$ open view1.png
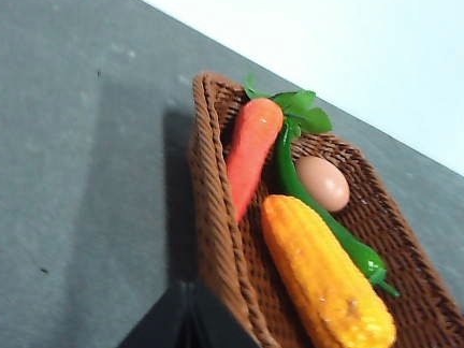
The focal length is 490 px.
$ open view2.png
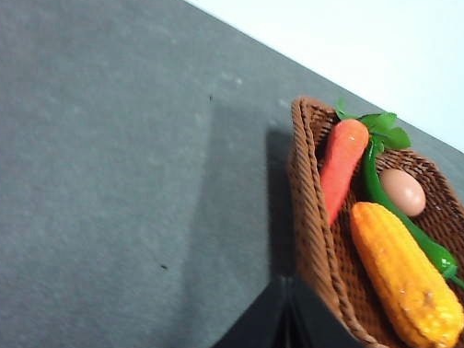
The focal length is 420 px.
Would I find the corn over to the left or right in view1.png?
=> right
